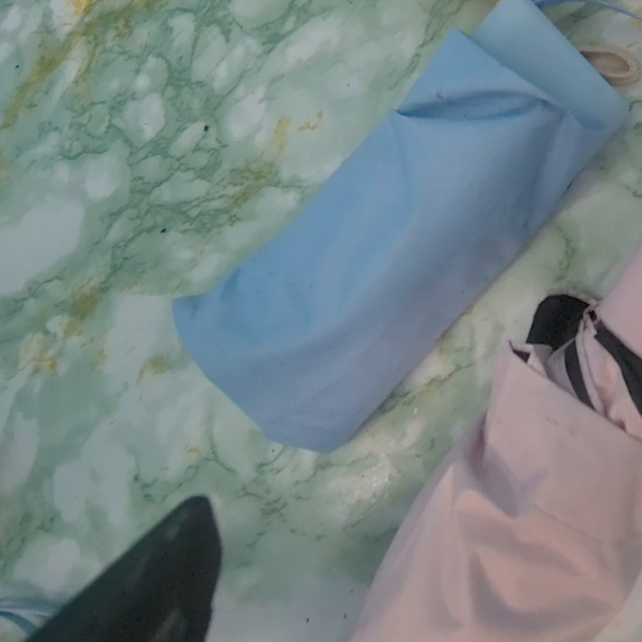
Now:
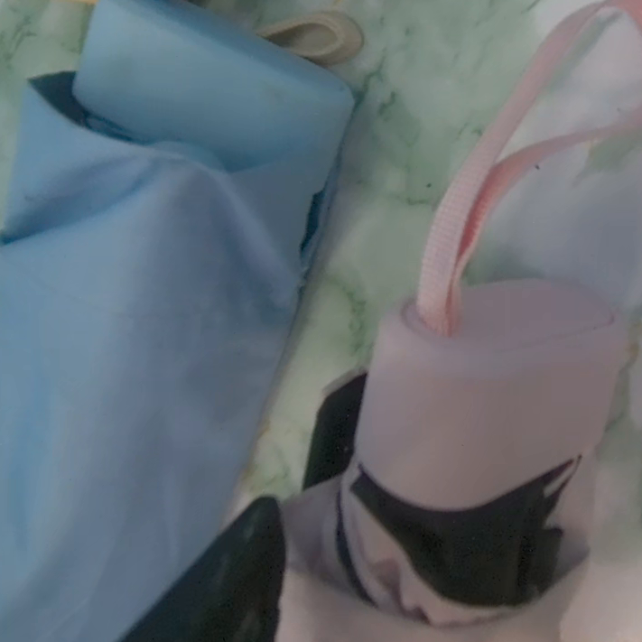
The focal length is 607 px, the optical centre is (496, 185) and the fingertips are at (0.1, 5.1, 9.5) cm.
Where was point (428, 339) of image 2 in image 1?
out of view
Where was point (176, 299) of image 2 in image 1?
[500, 190]
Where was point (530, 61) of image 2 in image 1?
out of view
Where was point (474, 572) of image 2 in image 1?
out of view
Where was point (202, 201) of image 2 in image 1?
[542, 138]
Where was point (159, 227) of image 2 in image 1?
[519, 142]
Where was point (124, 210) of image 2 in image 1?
[501, 123]
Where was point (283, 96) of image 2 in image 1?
[600, 93]
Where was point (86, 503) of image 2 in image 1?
[374, 298]
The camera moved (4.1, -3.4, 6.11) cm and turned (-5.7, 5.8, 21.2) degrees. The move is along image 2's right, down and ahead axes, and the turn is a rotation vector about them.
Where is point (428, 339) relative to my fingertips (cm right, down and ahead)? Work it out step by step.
Same point in image 1: out of view, so can't triangulate
Estimated depth ≈ 8.9 cm
Right of the camera = (x - centre x) * depth / focal length = (428 - 496) * 8.9 / 607 = -1.0 cm
Down from the camera = (y - centre y) * depth / focal length = (339 - 185) * 8.9 / 607 = 2.3 cm
Offset = (right, down, depth) - fingertips = (-1.0, 2.3, 8.9) - (0.1, 5.1, 9.5) = (-1.1, -2.8, -0.6) cm
Between the fingers? no
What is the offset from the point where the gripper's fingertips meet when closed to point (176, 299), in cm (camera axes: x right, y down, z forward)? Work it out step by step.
Same point in image 1: (500, 190)
Lens distortion: small
Corrected for the turn = (500, 190) rotated by (5.7, -5.8, -21.2) degrees = (430, 140)
Parallax in x = 430 - 176 = 254 px
Pixels from centre = 430 - 496 = -66 px
Depth = (focal length * move right - pixels from centre * move ahead) / parallax = (607 * 4.1 - (-66) * 6.11) / 254 = (2488.7 - (-403.26)) / 254 = 2891.96 / 254 = 11.4 cm
Right of the camera ≈ -6.1 cm
Down from the camera ≈ 2.0 cm
Offset = (right, down, depth) - fingertips = (-6.1, 2.0, 11.4) - (0.1, 5.1, 9.5) = (-6.2, -3.1, 1.9) cm
Between the fingers? no
